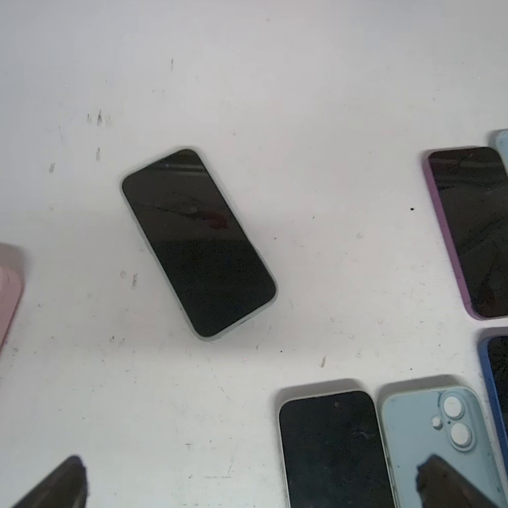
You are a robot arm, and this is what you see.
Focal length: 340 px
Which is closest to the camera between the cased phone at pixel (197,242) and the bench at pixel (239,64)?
The cased phone.
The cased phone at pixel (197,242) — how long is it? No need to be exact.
About 15 cm.
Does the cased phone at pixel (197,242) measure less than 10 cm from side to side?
Yes.
